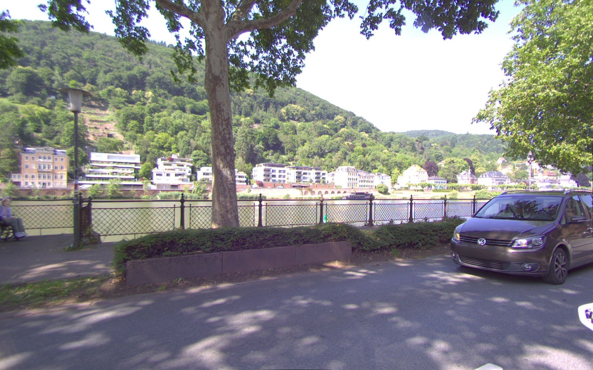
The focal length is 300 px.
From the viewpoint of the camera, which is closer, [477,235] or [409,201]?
[477,235]

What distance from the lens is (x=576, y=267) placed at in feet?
20.5

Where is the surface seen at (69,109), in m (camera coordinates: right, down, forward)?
(-5.50, -1.79, 7.29)

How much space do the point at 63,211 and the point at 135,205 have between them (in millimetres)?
3277

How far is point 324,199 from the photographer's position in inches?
456

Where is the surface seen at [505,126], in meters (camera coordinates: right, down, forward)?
(19.70, -5.55, 29.00)

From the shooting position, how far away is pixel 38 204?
9.45 m

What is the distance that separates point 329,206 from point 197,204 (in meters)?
4.97

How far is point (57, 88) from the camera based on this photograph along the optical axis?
7.36 metres

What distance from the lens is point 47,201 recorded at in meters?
9.58

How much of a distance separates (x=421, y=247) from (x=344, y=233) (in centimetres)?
253

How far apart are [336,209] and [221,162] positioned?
5870 mm

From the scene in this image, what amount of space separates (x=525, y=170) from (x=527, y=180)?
66 centimetres

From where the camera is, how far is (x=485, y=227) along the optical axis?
5.93m

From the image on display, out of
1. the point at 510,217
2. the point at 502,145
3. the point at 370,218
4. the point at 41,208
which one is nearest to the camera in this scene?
the point at 510,217

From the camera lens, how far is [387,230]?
7.81 meters

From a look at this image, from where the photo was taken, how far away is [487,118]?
85.2ft

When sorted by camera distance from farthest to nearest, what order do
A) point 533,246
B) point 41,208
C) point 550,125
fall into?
point 550,125 → point 41,208 → point 533,246

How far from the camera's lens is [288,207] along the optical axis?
10953 mm

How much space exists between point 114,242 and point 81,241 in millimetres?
740

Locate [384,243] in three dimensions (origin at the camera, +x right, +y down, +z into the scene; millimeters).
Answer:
(2149, 1341, 7574)

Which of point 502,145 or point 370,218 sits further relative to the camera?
point 502,145

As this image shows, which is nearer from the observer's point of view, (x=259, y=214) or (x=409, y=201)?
(x=259, y=214)
